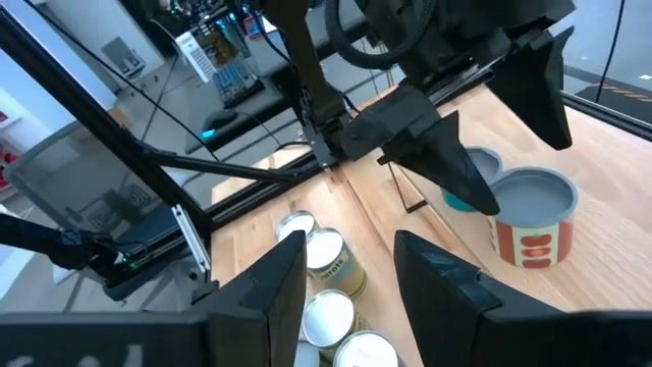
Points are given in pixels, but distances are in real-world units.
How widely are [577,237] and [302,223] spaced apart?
13.37 inches

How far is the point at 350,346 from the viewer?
34.8cm

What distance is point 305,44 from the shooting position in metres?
0.55

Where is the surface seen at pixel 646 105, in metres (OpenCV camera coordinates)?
(1.286, -0.323, 1.301)

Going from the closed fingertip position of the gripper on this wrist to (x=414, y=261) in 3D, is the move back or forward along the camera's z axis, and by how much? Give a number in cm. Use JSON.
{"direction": "back", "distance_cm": 2.2}

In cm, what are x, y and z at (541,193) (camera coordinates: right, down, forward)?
(17.5, 0.5, 26.2)

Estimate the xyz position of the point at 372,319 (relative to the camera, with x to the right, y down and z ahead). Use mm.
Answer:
(68, 185, 457)

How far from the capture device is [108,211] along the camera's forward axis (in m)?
1.81

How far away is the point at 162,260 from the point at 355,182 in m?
0.49

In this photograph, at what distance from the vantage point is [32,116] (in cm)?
362.1

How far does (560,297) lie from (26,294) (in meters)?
3.49

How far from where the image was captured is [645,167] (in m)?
0.30

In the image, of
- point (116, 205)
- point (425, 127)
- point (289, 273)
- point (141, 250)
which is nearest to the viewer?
point (289, 273)

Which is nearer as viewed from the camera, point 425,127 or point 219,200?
point 425,127

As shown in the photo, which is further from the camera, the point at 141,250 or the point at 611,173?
the point at 141,250

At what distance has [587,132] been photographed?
35.1 cm

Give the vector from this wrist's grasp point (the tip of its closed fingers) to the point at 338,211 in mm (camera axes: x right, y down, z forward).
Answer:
(19, 30, 530)

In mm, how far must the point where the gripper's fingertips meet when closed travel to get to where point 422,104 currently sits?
105

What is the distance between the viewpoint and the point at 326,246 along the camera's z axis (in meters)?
0.46

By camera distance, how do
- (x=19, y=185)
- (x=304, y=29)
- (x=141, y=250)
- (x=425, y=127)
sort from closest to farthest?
1. (x=425, y=127)
2. (x=304, y=29)
3. (x=141, y=250)
4. (x=19, y=185)

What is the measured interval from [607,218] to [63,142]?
2.02m

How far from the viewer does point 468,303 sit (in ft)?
0.20

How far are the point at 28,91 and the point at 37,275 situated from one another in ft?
6.89

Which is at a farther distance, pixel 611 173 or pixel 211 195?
pixel 211 195

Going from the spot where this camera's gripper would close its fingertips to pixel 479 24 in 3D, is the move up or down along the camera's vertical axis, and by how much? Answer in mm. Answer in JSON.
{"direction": "up", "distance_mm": 114}

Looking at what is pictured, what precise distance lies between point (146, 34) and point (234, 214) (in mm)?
5105

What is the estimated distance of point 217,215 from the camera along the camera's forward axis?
0.78m
